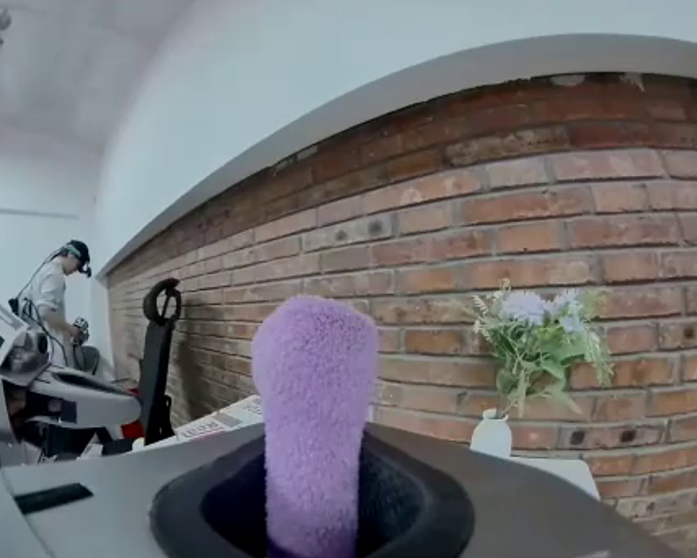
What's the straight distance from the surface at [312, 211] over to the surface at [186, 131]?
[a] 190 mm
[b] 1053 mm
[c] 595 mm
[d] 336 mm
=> [c] 595 mm
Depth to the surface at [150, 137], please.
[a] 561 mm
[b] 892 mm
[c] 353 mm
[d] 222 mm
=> [b] 892 mm
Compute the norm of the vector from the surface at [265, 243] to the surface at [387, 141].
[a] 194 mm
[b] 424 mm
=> [b] 424 mm
